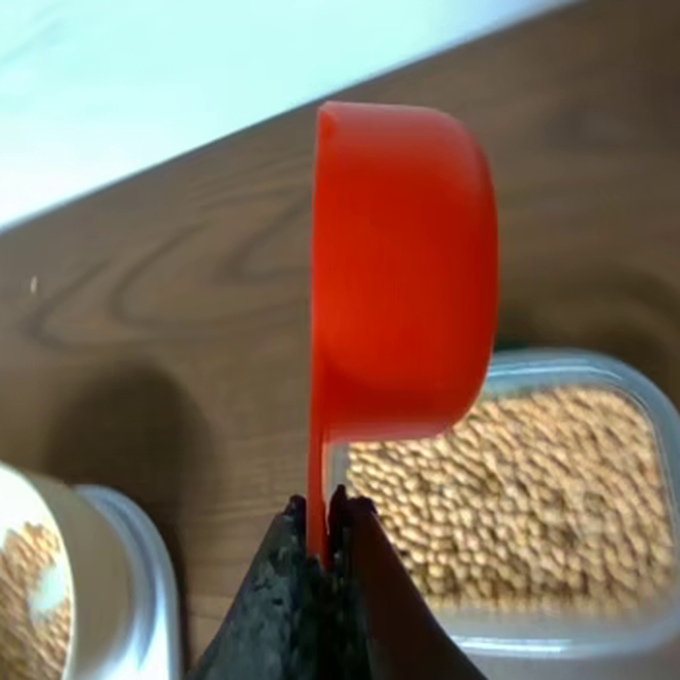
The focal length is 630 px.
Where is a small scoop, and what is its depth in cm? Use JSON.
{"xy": [403, 214], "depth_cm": 9.2}
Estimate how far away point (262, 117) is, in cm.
44.6
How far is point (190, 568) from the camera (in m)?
0.406
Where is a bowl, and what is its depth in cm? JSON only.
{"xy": [498, 634], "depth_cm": 25.9}
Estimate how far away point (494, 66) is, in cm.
38.3
